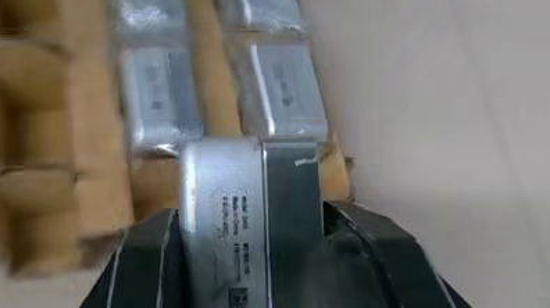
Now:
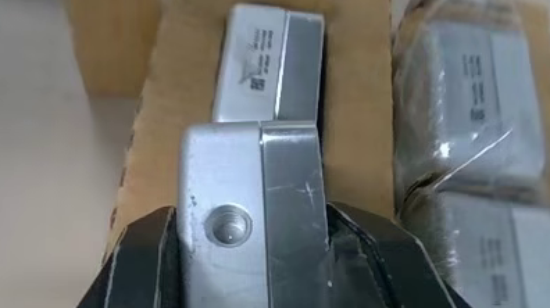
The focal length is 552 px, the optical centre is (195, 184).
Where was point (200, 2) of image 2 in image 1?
out of view
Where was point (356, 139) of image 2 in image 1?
out of view
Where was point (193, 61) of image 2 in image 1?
out of view
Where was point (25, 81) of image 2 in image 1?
out of view
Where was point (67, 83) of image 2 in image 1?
out of view
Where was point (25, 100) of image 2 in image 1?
out of view
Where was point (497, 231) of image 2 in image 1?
out of view
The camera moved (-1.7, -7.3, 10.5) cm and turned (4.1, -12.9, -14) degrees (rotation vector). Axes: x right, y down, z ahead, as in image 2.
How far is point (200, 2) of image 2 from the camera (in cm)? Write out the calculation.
In image 1: out of view, so can't triangulate
Estimated depth ≈ 14.5 cm
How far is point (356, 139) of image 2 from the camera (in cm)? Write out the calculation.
In image 1: out of view, so can't triangulate
Estimated depth ≈ 12.7 cm
